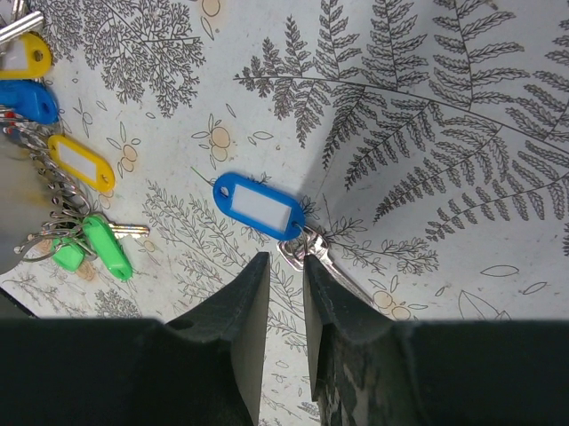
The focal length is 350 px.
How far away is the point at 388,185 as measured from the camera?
0.14 meters

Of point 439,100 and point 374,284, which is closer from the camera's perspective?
point 439,100

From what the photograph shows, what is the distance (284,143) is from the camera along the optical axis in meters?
0.15

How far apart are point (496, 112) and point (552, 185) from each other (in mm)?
31

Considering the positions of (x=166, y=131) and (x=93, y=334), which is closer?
(x=93, y=334)

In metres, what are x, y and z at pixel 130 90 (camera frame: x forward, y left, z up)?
(0.169, 0.077, 0.062)

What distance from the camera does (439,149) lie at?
12.4cm

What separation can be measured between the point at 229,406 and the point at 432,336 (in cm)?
4.5

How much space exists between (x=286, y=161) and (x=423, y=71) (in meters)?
0.06

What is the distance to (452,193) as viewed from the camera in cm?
12.8

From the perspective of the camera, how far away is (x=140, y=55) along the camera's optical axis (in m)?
0.16

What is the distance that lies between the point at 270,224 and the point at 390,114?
7.2cm

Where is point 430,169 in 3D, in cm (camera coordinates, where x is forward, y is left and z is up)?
(12.8, -5.3, 1.8)

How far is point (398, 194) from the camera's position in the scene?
0.448 feet

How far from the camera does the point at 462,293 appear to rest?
0.14 m

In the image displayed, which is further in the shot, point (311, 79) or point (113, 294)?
point (113, 294)

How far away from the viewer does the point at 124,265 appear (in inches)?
8.91

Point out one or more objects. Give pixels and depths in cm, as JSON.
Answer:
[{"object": "worktop", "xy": [462, 204], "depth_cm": 12.8}, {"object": "blue-tagged key", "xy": [258, 206], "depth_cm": 16.5}]
